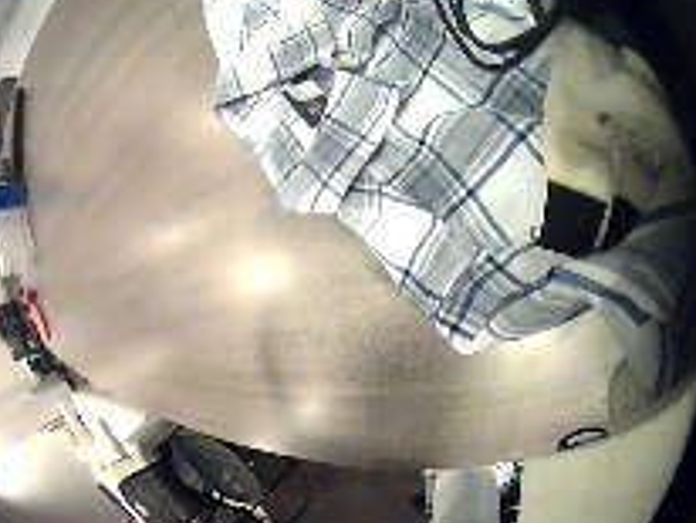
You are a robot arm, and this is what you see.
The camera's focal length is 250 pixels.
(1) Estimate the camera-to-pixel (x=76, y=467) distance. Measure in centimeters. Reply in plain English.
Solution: About 151.7 centimeters.
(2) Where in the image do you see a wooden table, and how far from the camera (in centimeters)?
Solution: (x=194, y=315), 23.5 centimeters
